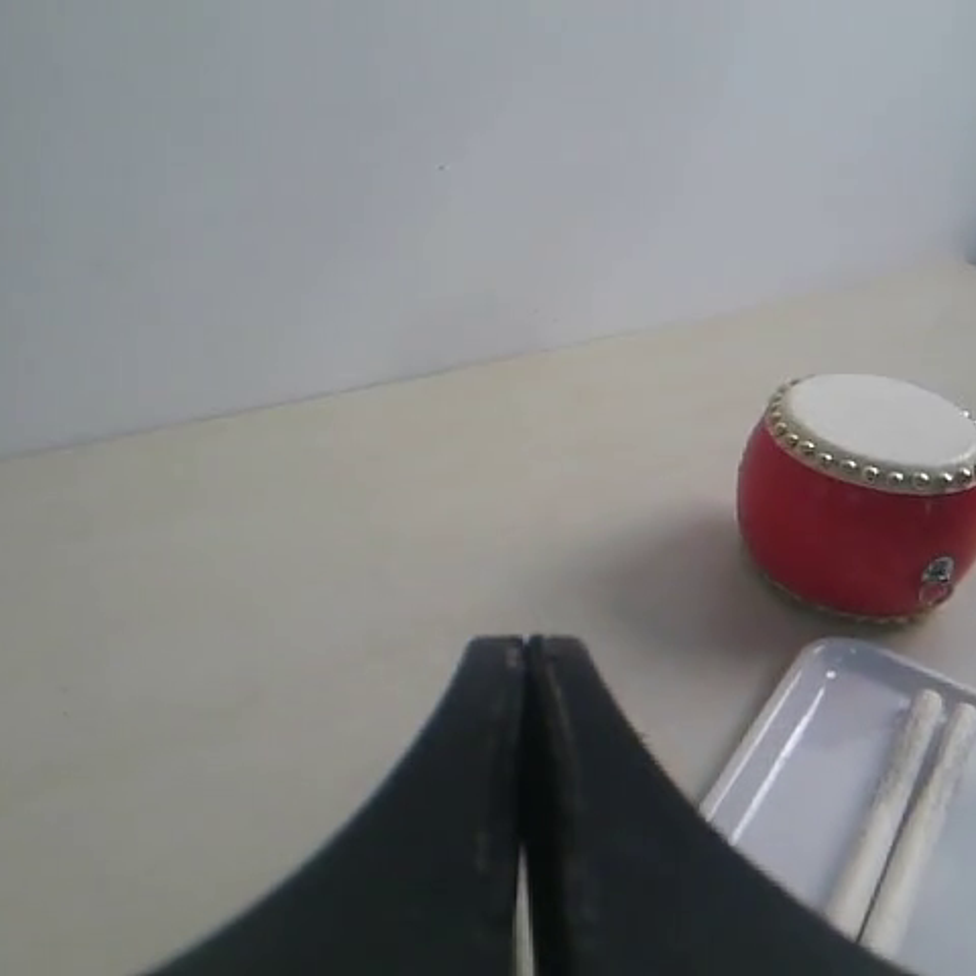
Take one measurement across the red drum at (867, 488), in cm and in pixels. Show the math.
Physical size: about 14.0 cm
Edge pixels: (827, 609), (902, 383)
Size in the image = sqrt((902 - 827)^2 + (609 - 383)^2) = 238 px
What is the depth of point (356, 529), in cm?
61.1
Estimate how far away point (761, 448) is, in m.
0.557
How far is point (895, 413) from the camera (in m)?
0.555
